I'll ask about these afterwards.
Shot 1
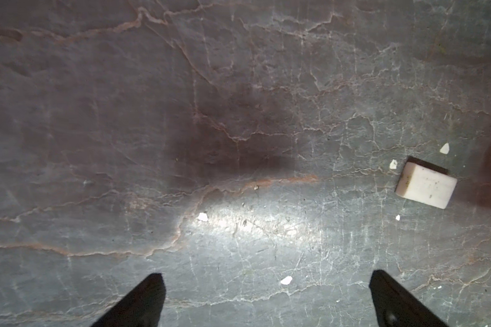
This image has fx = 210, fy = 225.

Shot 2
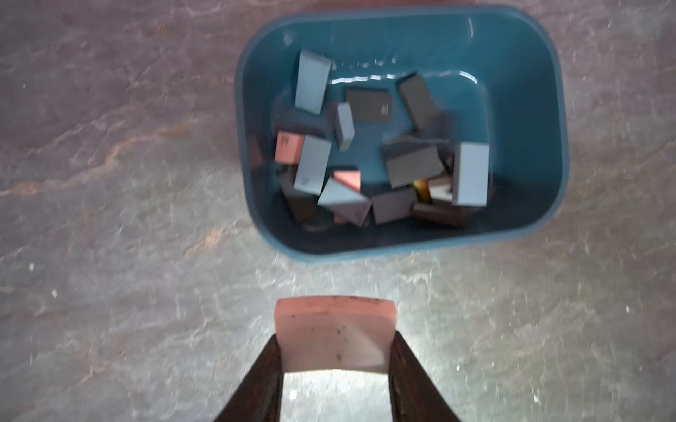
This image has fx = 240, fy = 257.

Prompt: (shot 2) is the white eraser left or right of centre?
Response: Right

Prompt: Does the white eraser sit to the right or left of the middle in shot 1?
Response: Right

